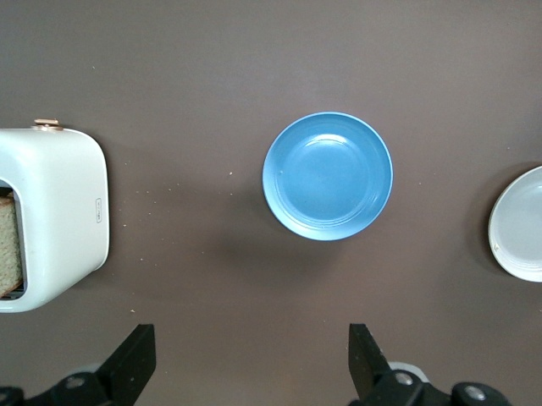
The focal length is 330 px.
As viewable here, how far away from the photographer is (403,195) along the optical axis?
53.2 centimetres

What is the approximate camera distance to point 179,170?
52.7 centimetres

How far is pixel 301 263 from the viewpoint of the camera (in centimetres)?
55.9

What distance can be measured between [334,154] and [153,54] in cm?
31.2

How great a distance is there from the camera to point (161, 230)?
1.800 ft

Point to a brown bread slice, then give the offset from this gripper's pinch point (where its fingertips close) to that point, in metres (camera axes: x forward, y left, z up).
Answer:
[7,246], offset (0.211, 0.297, 0.016)

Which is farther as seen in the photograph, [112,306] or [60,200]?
[112,306]

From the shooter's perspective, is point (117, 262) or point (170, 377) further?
point (170, 377)

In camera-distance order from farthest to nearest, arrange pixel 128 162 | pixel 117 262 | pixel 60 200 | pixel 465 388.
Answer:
pixel 117 262, pixel 128 162, pixel 60 200, pixel 465 388

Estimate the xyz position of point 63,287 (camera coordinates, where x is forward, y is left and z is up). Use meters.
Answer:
(0.437, 0.282, -0.109)

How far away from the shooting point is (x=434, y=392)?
104 mm

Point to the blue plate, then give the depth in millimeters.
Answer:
[328,176], 521 millimeters

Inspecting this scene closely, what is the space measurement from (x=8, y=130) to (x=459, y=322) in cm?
73.6

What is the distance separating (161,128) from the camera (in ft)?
1.681

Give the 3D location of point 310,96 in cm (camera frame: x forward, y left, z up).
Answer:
(50.0, -5.6, 16.9)

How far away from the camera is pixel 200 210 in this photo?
54.1cm

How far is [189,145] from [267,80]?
0.157 m

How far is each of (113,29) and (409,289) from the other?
2.070 feet

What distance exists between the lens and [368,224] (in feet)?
1.687
